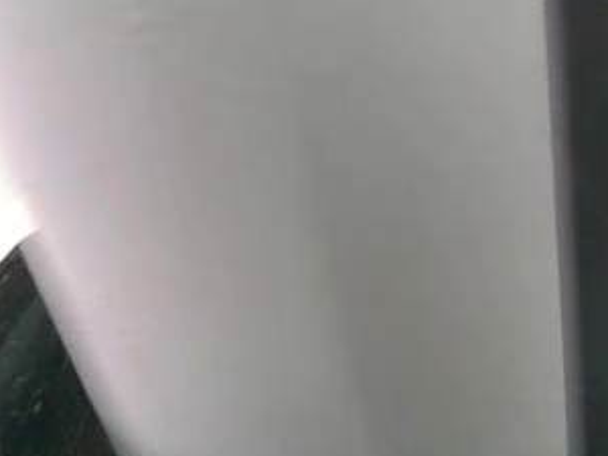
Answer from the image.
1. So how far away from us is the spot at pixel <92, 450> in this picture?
It's about 0.072 m away.
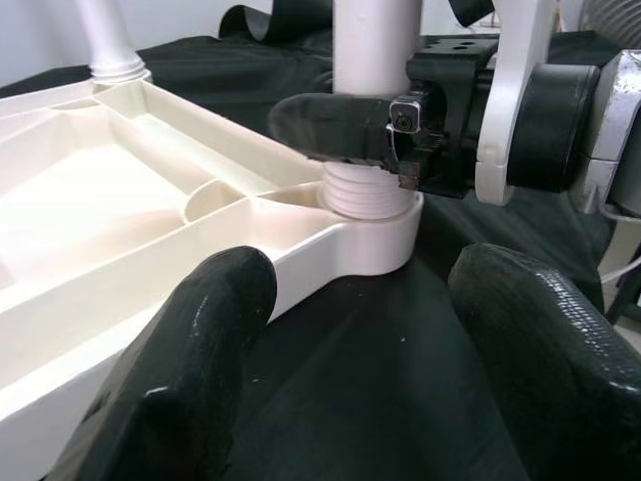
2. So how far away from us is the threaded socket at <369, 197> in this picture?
It's about 0.193 m away.
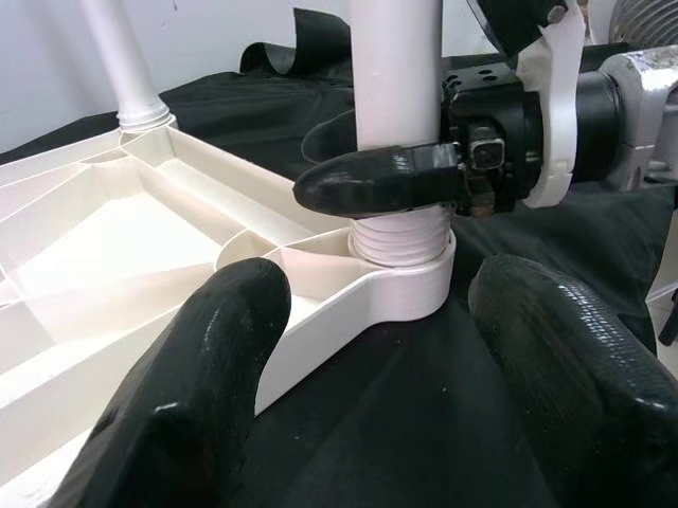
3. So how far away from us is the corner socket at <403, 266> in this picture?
It's about 0.215 m away.
